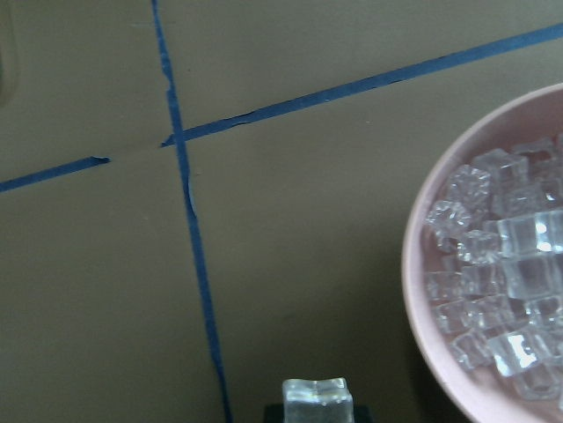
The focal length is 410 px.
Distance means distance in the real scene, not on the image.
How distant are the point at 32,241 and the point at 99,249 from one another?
0.08 metres

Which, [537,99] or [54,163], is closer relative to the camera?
[537,99]

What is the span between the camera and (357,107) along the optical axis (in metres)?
0.33

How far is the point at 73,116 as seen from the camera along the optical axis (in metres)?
0.40

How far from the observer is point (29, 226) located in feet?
1.33

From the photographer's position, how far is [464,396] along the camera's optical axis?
0.713ft

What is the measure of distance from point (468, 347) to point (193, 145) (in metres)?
0.27

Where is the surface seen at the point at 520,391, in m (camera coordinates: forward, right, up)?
(0.248, 0.146, -0.111)

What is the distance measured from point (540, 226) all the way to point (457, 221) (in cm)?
4.7

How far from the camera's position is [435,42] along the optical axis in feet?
1.05

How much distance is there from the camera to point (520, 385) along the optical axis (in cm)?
24.9

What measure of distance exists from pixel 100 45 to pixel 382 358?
0.38 metres

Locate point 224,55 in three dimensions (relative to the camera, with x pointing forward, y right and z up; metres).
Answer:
(0.363, -0.052, 0.137)

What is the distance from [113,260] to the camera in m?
0.38

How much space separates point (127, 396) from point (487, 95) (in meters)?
0.39

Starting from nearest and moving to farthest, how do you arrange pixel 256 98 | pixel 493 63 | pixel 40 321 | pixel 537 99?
pixel 537 99
pixel 493 63
pixel 256 98
pixel 40 321

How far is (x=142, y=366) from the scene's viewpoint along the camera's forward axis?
36.4cm

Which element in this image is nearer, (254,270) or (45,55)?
(254,270)

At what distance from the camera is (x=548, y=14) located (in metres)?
0.30

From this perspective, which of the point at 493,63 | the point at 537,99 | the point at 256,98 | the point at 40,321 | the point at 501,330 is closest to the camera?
the point at 537,99

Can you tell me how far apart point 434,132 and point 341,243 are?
4.41 inches

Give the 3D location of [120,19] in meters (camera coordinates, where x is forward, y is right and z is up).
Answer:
(0.392, -0.157, 0.184)

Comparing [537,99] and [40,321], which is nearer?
[537,99]
